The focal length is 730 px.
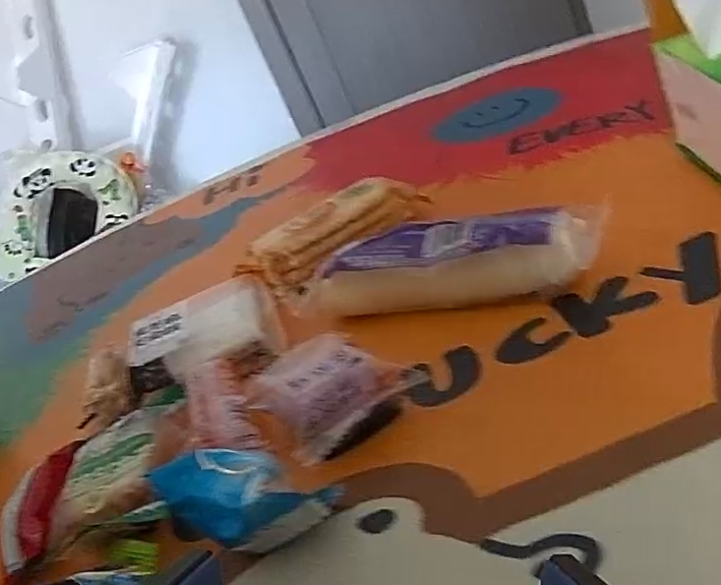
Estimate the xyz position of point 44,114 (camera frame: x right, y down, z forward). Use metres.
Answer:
(-0.861, -0.509, 1.858)

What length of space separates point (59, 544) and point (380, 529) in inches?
5.00

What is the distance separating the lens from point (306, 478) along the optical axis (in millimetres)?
252

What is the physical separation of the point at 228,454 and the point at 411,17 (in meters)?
1.850

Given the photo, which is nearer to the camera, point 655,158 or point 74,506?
point 74,506

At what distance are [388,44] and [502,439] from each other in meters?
1.837

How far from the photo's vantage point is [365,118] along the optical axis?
24.19 inches

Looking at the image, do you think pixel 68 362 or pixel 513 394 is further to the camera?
pixel 68 362

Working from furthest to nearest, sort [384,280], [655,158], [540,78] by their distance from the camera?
[540,78] → [655,158] → [384,280]

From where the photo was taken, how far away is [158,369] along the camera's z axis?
1.022 feet

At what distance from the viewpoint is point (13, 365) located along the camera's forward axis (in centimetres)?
46.7

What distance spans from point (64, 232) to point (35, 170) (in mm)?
206

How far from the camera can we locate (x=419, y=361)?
0.284m

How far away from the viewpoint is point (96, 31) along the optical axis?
5.988 ft

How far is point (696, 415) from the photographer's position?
0.205 metres

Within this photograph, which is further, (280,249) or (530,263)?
(280,249)

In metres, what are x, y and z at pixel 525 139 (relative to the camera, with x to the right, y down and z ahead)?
(0.100, -0.095, 0.437)

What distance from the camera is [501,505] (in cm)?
20.7

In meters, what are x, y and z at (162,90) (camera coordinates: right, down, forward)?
(-0.506, -0.529, 1.810)

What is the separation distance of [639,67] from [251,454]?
41.0cm

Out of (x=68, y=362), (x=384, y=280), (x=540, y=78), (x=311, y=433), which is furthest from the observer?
(x=540, y=78)

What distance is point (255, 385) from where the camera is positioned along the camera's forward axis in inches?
10.61

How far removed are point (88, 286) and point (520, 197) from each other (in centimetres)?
33.4
